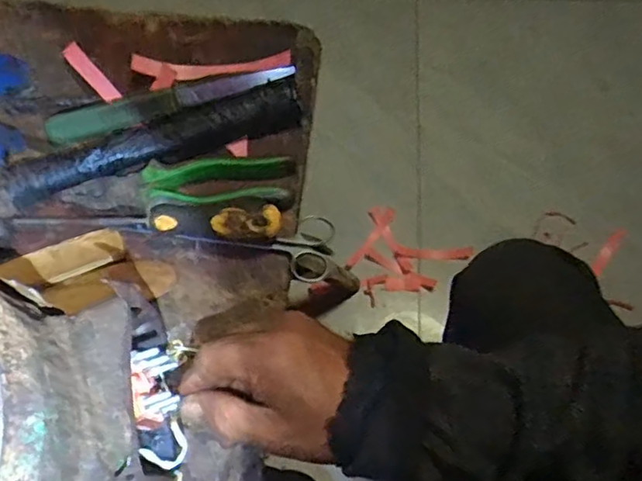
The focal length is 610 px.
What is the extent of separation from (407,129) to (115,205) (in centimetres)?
81.6

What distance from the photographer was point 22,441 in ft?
0.839

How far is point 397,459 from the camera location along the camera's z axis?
0.347 metres

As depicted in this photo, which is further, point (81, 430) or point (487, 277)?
point (487, 277)

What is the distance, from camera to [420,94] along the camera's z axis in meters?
1.303

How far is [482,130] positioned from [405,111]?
0.606ft

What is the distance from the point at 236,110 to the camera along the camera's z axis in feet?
1.754

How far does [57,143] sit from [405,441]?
408mm

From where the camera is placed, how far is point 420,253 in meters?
1.133

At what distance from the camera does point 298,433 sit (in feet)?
1.135

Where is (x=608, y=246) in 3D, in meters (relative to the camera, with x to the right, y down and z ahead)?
(0.553, 0.011, 1.183)

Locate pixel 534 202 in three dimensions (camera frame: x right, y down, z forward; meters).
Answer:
(0.416, -0.073, 1.194)

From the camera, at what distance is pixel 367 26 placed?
56.46 inches

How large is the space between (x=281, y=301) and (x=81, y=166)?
20.5cm

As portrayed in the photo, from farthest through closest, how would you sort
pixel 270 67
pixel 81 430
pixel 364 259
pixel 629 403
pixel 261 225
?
pixel 364 259 → pixel 270 67 → pixel 261 225 → pixel 629 403 → pixel 81 430

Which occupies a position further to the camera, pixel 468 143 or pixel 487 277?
pixel 468 143

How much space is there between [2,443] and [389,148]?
3.369ft

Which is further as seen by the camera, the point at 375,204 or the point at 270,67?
the point at 375,204

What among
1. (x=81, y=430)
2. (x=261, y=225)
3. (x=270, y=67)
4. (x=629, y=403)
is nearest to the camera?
(x=81, y=430)

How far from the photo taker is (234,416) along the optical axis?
35.6 cm

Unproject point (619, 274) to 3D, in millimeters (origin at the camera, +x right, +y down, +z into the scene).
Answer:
(607, 69, 1250)

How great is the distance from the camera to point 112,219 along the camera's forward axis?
52.2 cm

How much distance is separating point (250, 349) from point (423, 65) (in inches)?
44.62
